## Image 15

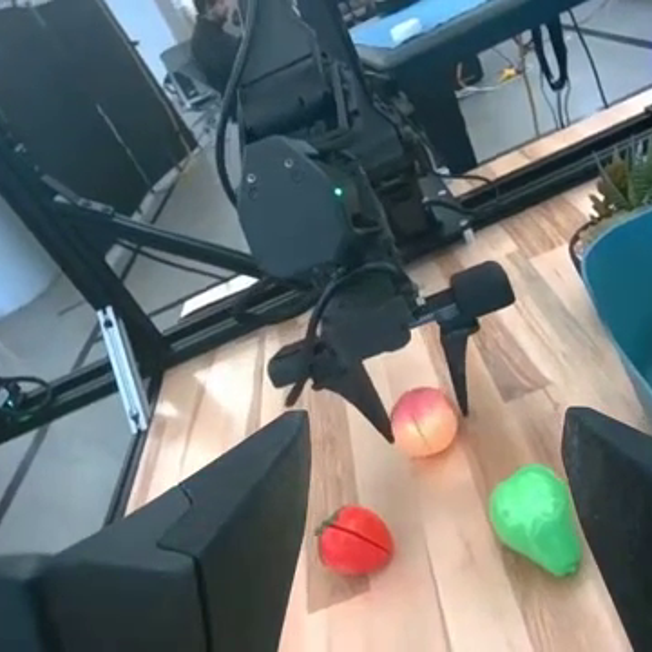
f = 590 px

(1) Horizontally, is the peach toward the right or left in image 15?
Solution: right
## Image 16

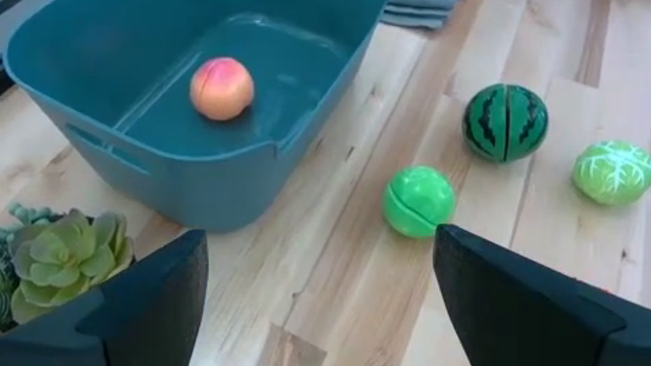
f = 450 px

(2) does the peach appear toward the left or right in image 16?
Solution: left
